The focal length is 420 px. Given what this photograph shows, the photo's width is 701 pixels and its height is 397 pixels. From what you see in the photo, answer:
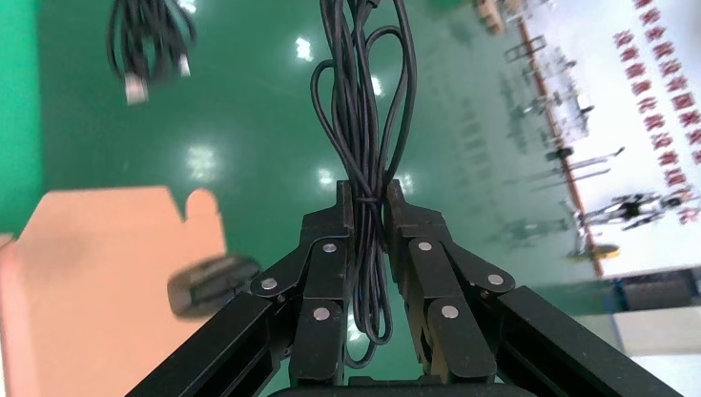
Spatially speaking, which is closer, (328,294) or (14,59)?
(328,294)

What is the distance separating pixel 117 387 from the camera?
0.42 m

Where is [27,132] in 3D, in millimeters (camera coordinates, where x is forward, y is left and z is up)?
(448, 358, 73)

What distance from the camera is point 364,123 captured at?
150mm

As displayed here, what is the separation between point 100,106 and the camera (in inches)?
20.45

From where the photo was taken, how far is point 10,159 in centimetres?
43.1

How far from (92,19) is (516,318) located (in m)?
0.65

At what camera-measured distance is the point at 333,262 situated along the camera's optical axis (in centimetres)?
10.8

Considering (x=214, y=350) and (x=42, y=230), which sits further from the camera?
(x=42, y=230)

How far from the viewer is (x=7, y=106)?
442 mm

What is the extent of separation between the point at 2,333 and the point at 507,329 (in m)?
0.46

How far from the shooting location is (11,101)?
1.462 ft

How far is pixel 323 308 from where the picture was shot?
91mm

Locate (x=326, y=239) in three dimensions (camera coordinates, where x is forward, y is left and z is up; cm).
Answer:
(12.1, 0.7, -1.2)

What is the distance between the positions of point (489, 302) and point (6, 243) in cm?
46.3

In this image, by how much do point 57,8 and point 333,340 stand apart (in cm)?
62.5

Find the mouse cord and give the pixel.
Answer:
(360, 80)

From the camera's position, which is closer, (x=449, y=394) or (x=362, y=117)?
(x=449, y=394)
